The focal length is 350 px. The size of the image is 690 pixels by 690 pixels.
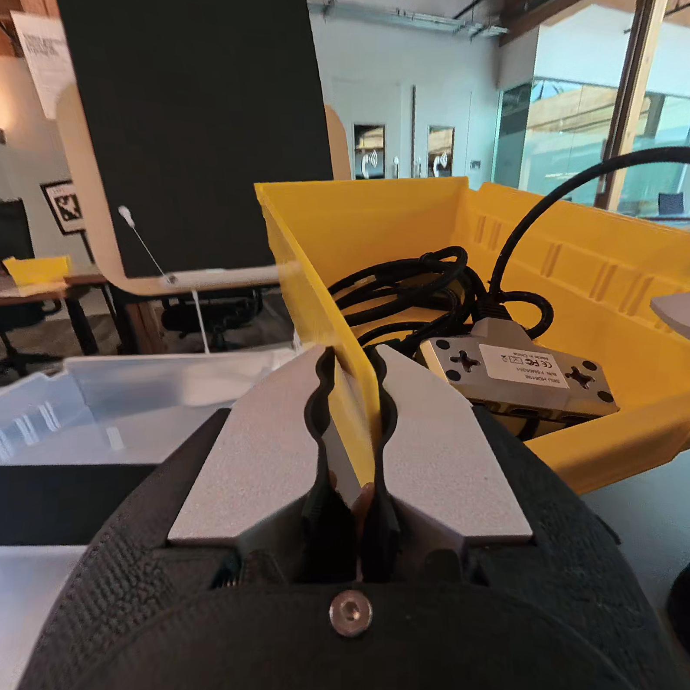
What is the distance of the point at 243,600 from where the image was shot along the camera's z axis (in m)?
0.048

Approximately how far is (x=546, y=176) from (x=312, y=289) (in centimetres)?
617.8

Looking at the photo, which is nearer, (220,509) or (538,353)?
(220,509)

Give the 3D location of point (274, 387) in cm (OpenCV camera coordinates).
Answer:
(-2.0, 1.3, 10.2)

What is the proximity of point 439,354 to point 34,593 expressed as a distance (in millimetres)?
308

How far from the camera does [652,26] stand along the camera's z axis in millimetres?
3423

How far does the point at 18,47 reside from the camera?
460.2 cm

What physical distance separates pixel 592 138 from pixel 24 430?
253.97 inches

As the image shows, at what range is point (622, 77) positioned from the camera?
3.627m

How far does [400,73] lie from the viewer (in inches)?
181.30

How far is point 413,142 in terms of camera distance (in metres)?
4.911

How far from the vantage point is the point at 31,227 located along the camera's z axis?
431.0 centimetres

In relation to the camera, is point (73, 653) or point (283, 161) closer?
point (73, 653)

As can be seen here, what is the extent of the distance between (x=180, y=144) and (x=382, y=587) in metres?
0.528

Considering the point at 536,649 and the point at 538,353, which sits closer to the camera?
the point at 536,649

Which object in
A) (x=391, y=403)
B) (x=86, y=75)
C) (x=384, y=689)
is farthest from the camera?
(x=86, y=75)

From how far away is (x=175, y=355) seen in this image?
0.366 metres

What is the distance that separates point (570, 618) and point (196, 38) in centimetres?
61.3

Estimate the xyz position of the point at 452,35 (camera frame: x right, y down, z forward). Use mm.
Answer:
(1358, -3845, 4684)

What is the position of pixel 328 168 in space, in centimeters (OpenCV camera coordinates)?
(-2.2, -24.8, 52.2)

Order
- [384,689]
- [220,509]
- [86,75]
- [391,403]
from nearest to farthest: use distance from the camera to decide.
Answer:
1. [384,689]
2. [220,509]
3. [391,403]
4. [86,75]

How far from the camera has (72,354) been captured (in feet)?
9.475

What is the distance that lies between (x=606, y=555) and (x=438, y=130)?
5.886m
